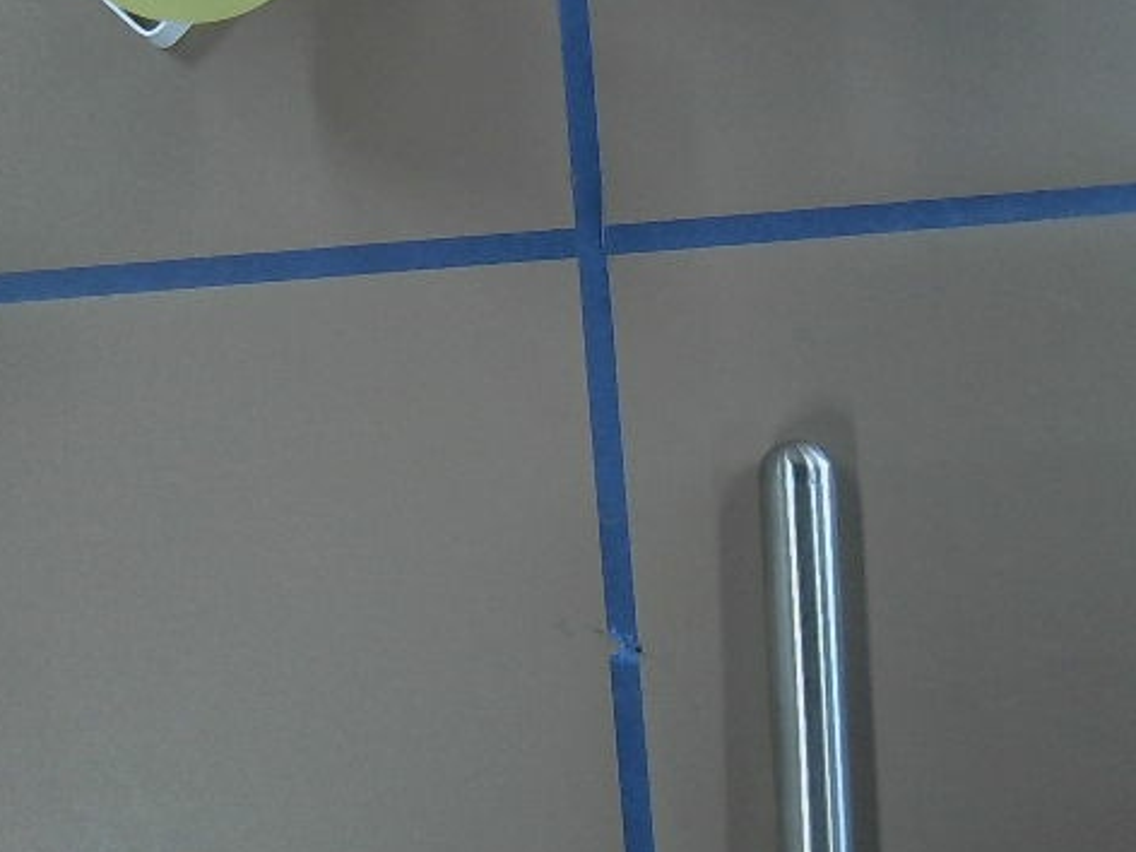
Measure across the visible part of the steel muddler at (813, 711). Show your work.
Actual size ≈ 2.2 cm
Edge pixels: (777, 713), (846, 710)
Size in pixels = √((846 - 777)² + (713 - 710)²) = 69 px
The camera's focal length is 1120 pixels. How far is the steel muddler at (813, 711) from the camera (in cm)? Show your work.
Depth = focal length · actual size / size in pixels = 1120 · 2.2 / 69 = 35.7 cm
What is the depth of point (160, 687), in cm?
37.5
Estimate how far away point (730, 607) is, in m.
0.37
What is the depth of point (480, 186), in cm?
37.0
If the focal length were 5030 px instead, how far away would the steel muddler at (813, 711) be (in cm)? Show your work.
Depth = focal length · actual size / size in pixels = 5030 · 2.2 / 69 = 160.4 cm
